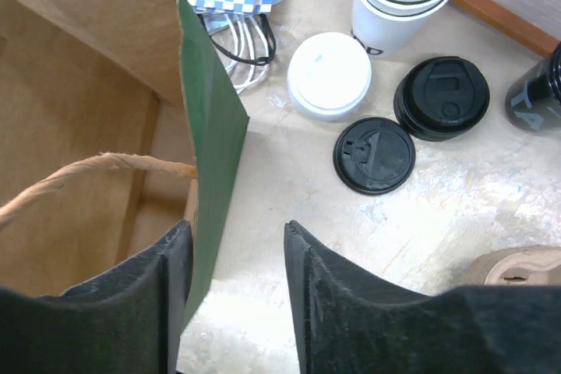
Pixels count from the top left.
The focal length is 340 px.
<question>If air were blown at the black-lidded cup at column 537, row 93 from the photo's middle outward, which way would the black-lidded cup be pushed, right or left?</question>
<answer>Right</answer>
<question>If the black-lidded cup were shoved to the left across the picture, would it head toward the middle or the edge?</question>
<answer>The middle</answer>
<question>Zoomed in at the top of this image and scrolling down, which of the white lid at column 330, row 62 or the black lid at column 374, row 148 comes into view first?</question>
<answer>The white lid</answer>
